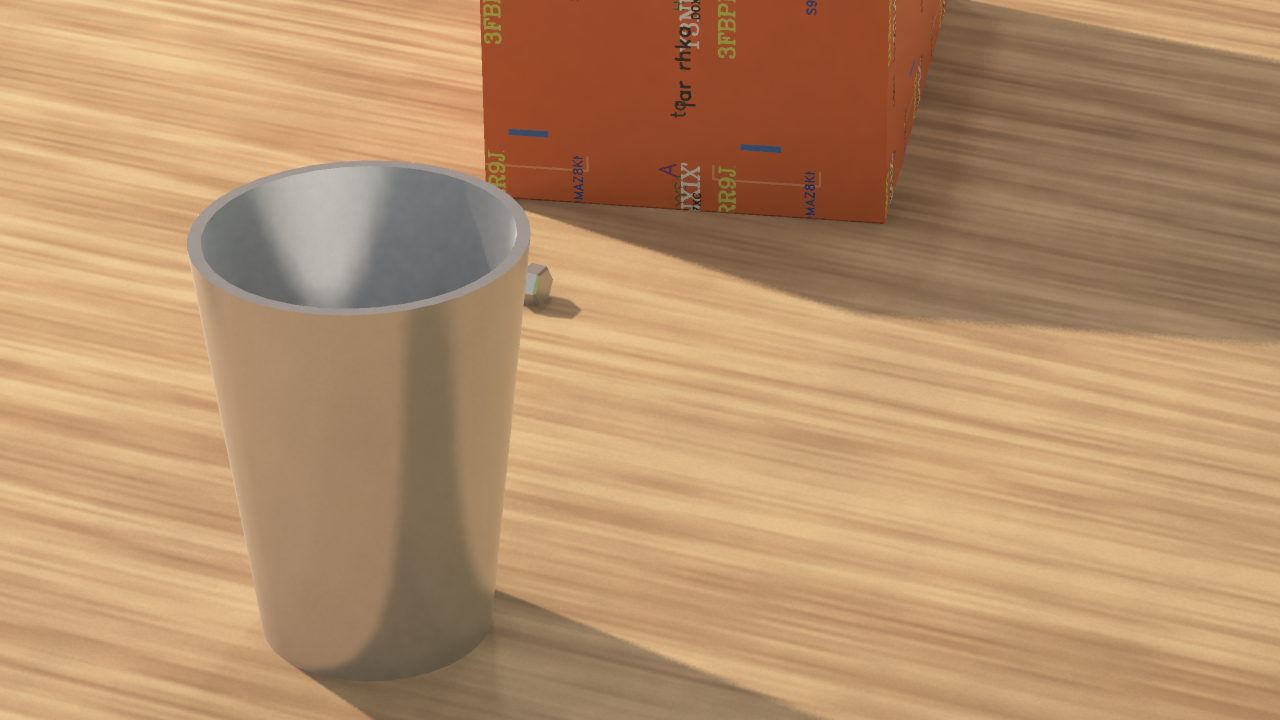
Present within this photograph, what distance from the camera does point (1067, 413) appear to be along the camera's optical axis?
3.443ft

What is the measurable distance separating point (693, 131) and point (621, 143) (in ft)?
0.067

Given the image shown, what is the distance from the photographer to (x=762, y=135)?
1135 mm

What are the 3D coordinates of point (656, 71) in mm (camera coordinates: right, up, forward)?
(4, 77, 1132)

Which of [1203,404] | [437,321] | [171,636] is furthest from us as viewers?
[1203,404]

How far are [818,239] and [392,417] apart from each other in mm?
254

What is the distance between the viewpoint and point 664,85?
1.133 meters

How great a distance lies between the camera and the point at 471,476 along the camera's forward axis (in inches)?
36.46

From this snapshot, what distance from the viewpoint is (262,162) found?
1.180 metres

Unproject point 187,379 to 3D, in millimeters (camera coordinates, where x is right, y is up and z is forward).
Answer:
(-114, -5, 1070)

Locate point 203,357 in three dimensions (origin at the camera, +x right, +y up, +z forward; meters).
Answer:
(-0.111, 0.001, 1.080)

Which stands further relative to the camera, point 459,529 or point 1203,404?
point 1203,404

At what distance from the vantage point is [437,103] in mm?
1213

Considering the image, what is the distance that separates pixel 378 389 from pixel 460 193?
65 millimetres

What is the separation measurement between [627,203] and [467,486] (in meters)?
0.238

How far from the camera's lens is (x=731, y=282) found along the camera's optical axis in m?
1.113

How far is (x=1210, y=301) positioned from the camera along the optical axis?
1.101m

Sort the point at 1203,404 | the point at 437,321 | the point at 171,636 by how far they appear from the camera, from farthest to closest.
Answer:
the point at 1203,404 > the point at 171,636 > the point at 437,321

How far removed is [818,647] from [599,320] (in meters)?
0.166

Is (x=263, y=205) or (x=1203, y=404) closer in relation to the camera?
(x=263, y=205)

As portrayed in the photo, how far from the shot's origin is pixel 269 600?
94.7cm

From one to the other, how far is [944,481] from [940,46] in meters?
0.254
